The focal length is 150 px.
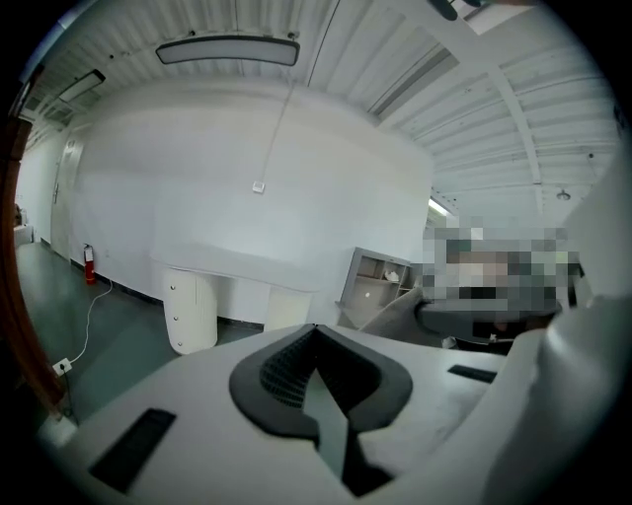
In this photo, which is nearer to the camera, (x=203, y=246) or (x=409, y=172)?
(x=203, y=246)

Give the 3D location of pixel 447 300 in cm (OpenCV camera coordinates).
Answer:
(13.4, 4.9, 11.7)

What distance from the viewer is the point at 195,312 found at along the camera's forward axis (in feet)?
2.564

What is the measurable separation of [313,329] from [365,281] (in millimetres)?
1622

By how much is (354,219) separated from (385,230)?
1.362 feet

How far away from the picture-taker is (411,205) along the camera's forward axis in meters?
1.594

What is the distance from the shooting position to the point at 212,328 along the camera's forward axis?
37.12 inches

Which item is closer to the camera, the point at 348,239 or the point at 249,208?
the point at 249,208

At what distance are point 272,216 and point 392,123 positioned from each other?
1.632m

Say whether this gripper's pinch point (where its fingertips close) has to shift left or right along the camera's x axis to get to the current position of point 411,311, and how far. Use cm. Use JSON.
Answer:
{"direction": "right", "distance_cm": 9.0}

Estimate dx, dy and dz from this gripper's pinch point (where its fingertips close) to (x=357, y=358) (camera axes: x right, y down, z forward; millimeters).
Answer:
(14, 1, -45)

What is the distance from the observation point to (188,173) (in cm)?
99.0

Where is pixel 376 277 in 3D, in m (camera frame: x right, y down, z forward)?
(0.672, 0.281, 1.543)

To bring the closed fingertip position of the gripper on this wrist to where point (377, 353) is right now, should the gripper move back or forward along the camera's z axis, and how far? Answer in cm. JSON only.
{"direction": "back", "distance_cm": 4.6}

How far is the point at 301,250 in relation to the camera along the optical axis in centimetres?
135.2

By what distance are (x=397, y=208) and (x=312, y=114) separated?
52.83 inches

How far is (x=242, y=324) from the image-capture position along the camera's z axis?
52.35 inches

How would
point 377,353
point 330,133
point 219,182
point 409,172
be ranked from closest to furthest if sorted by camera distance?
point 377,353 → point 219,182 → point 330,133 → point 409,172

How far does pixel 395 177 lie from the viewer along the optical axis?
148.0cm

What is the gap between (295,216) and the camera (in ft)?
4.232

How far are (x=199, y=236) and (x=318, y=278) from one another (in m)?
1.154

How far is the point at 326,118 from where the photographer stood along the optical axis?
1.194m

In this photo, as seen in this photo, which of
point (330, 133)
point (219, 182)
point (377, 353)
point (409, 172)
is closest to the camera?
point (377, 353)

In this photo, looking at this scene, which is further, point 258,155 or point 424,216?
point 424,216

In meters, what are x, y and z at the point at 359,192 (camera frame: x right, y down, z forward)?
(0.450, -0.593, 1.402)

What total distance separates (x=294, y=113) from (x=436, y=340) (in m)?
1.761

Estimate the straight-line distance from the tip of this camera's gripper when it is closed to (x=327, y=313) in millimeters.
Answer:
1551
